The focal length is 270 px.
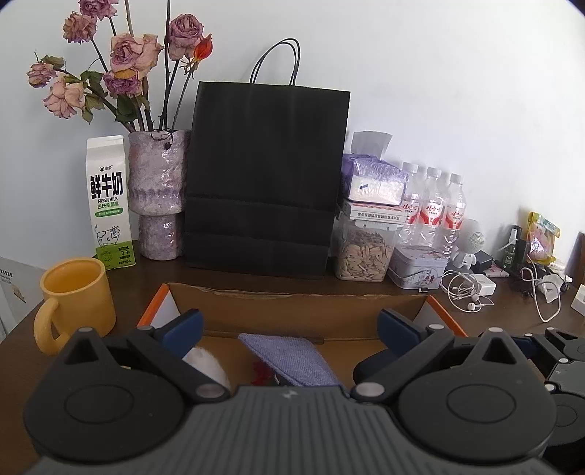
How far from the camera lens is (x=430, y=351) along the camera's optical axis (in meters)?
0.076

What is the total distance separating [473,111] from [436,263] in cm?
38.4

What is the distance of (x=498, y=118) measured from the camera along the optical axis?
0.487m

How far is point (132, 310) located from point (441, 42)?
2.620 ft

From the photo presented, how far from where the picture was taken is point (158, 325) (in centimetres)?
24.3

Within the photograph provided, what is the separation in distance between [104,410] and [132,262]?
47.6cm

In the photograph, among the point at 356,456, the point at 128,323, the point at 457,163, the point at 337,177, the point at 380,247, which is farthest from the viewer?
the point at 457,163

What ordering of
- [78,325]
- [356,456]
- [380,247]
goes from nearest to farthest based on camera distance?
[356,456]
[78,325]
[380,247]

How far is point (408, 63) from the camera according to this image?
45.0 centimetres

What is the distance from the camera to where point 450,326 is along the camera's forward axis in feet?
0.879

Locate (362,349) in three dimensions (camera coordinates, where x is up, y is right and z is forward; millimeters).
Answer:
(-134, 90, 322)

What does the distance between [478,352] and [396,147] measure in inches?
21.11

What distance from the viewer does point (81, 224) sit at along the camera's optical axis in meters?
0.558

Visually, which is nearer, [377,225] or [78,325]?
[78,325]

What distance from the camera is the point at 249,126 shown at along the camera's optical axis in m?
0.410

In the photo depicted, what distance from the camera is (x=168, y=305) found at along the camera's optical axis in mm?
276

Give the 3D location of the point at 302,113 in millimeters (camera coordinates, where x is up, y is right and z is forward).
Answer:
(208, 18, 400)

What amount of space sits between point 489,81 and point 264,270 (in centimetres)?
70.3

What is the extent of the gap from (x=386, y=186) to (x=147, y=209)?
40.8cm

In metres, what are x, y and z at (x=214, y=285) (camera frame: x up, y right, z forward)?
(-0.069, -0.127, 0.441)

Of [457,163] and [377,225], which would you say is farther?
[457,163]

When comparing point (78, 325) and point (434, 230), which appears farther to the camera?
point (434, 230)

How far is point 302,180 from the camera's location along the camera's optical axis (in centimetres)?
43.4
